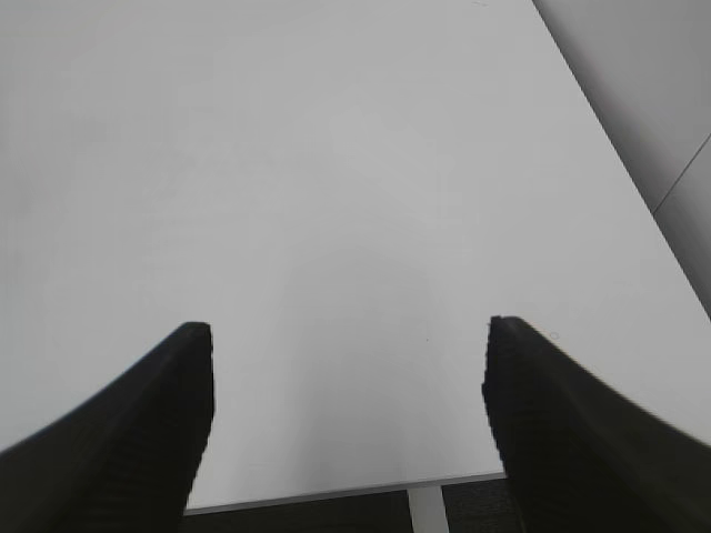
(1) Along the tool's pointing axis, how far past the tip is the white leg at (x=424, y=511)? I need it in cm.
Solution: 13.2 centimetres
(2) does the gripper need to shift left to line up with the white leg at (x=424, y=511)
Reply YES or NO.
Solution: NO
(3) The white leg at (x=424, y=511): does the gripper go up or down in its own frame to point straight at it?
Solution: down
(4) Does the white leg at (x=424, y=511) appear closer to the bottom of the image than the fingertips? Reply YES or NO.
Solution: YES
